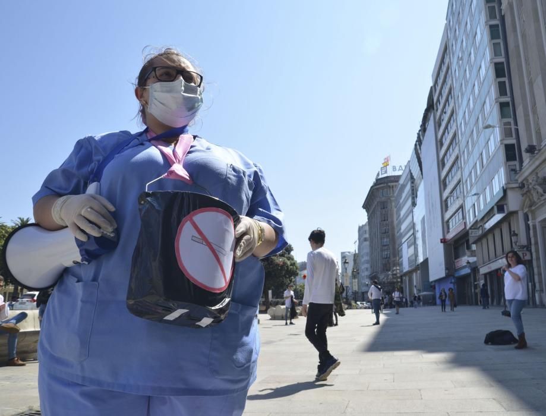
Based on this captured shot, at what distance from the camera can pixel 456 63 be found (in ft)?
164

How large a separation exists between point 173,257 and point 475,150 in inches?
1797

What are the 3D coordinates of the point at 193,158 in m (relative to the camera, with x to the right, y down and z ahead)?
(-0.23, -0.15, 1.52)

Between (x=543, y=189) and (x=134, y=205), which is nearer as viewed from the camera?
(x=134, y=205)

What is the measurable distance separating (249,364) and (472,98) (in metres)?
46.2

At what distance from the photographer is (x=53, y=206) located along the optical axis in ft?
4.89

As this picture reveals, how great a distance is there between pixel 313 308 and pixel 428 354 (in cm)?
302

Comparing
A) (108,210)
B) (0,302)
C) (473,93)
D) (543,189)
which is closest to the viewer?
(108,210)

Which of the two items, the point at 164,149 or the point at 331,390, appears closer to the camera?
the point at 164,149

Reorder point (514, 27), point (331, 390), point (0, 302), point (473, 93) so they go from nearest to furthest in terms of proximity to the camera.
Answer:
point (331, 390)
point (0, 302)
point (514, 27)
point (473, 93)

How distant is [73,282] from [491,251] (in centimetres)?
4602

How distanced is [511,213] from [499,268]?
23.1 feet

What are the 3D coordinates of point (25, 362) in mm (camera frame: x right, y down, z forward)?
(-4507, 2822, 9438)

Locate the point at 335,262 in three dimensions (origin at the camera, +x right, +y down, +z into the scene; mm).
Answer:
(843, 735, 6996)

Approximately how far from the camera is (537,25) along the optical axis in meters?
29.2

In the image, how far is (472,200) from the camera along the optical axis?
151 ft

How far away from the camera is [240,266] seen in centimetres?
152

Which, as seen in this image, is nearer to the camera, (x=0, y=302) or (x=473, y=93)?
(x=0, y=302)

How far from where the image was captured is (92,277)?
4.60ft

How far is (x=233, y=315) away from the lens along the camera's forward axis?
145 cm

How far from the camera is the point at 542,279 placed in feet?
99.1

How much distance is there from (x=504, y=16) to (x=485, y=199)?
44.3 ft

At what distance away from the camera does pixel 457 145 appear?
172 ft
